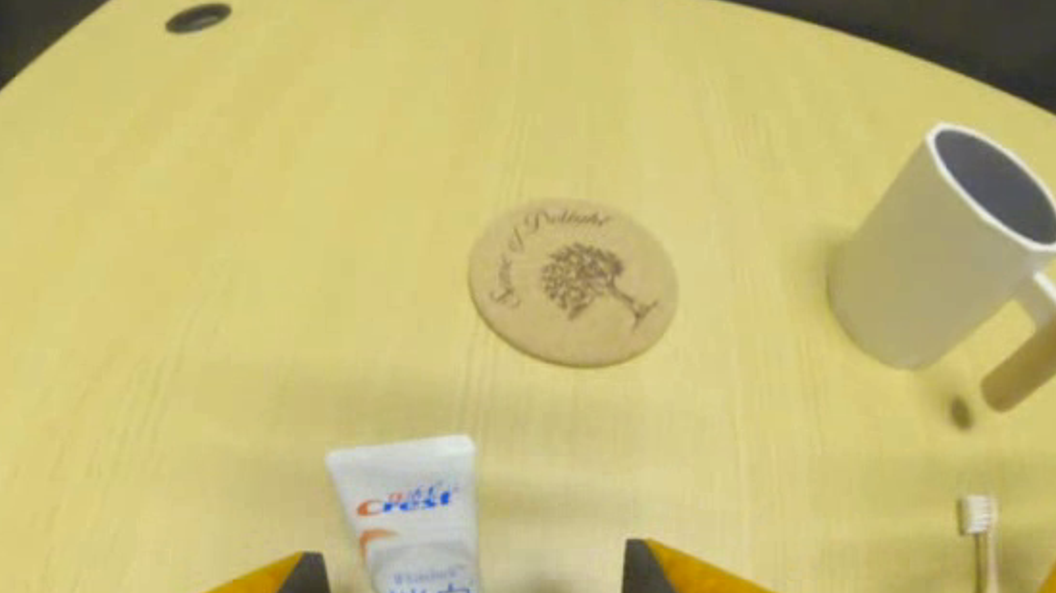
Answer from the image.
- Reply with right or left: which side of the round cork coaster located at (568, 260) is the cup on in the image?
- right
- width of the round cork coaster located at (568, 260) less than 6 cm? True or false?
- false
